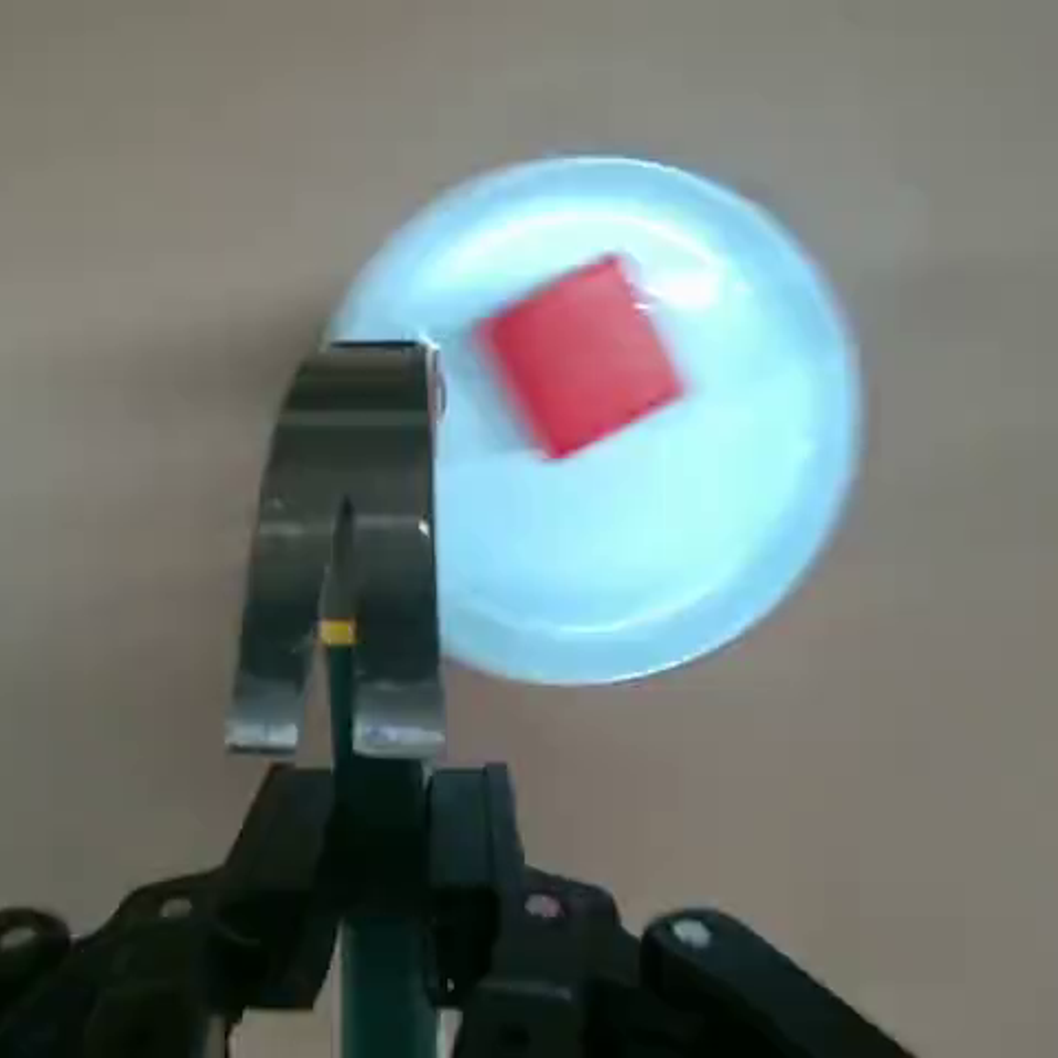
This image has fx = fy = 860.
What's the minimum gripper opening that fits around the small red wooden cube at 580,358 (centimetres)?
Best guess: 5.1 centimetres.
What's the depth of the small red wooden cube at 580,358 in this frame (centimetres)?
The small red wooden cube at 580,358 sits about 27.7 centimetres away.
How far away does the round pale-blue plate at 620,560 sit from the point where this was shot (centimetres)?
About 32.4 centimetres.
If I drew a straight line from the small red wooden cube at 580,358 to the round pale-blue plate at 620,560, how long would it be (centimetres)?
Roughly 8.5 centimetres.
